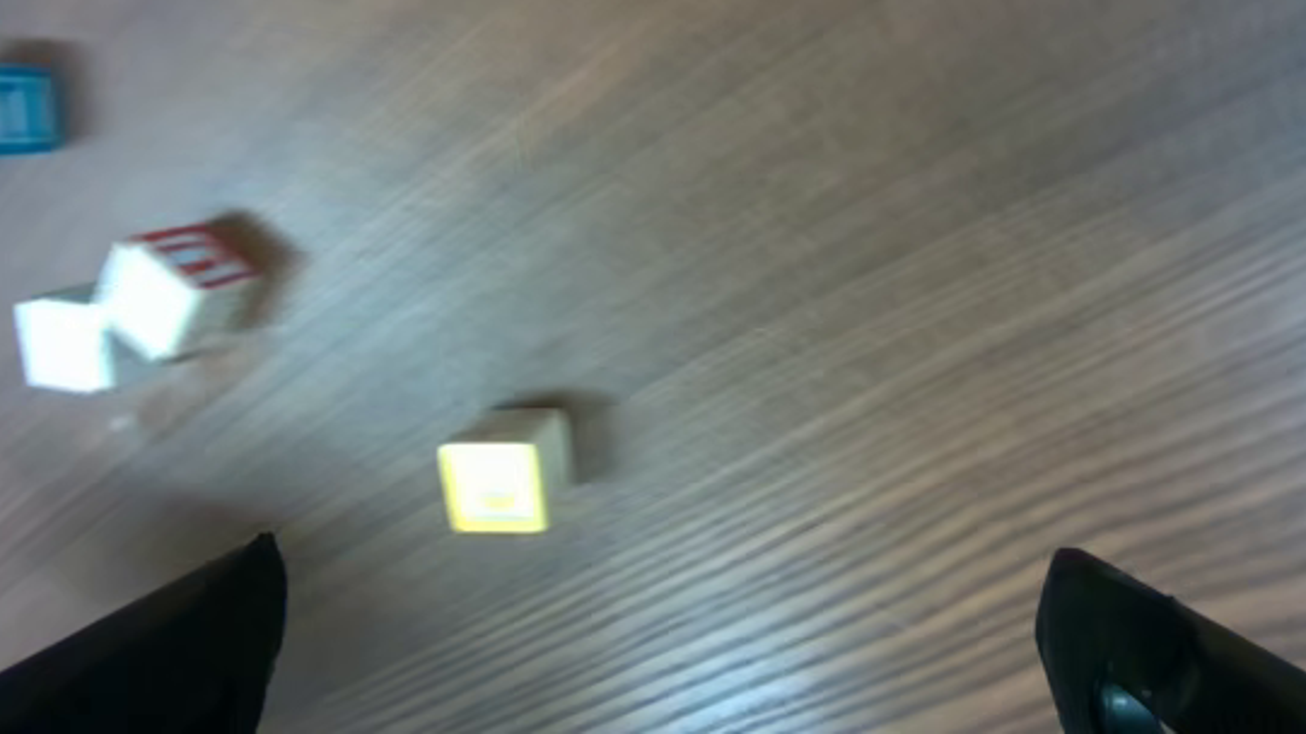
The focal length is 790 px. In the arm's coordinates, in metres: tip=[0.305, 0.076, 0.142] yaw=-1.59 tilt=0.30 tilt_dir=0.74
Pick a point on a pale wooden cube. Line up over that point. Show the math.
Pale wooden cube: pixel (177, 283)
Where the gripper would land: (765, 311)
Gap right in the picture ~ -0.183 m
Gap up in the picture ~ 0.006 m
Picture right, in the arm's axes = (cos(yaw), sin(yaw)) = (cos(-1.59), sin(-1.59)) = (-0.019, -1.000)
Picture up, in the arm's axes = (-sin(yaw), cos(yaw)) = (1.000, -0.019)
Move = gap right * picture right + gap up * picture up = -0.183 * (-0.019, -1.000) + 0.006 * (1.000, -0.019) = (0.009, 0.183) m
New position = tip + move = (0.305, 0.076) + (0.009, 0.183) = (0.314, 0.259) m
Distance to move = sqrt(0.009**2 + 0.183**2) = 0.183 m
Lined up before the move (within 0.02 m)? 0.183 >= 0.02, so no
